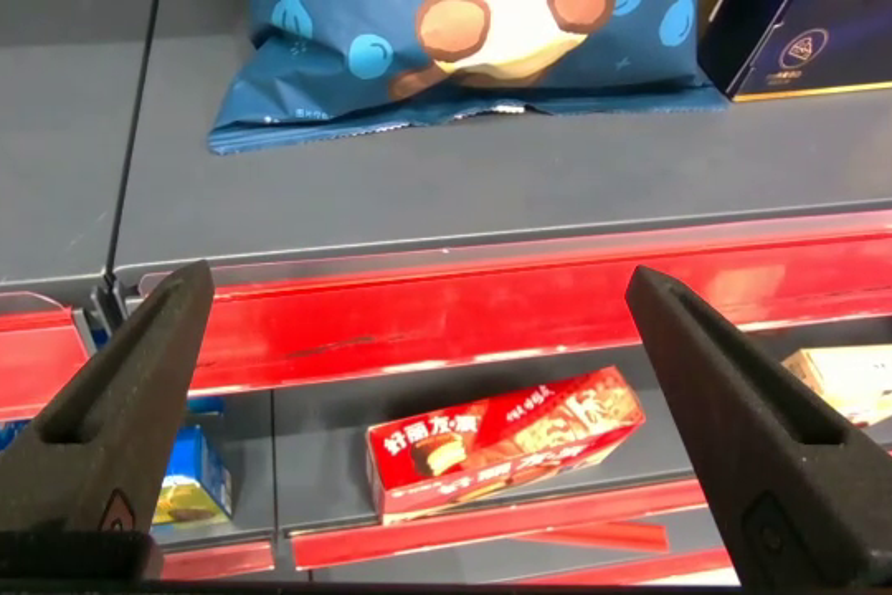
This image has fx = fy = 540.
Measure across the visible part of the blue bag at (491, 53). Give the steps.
Physical size ≈ 17.2 cm
Edge pixels: (237, 77), (695, 34)
Apparent size = √((695 - 237)² + (77 - 34)²) = 460 px
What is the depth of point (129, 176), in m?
0.195
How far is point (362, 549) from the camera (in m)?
0.532
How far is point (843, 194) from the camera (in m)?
0.199
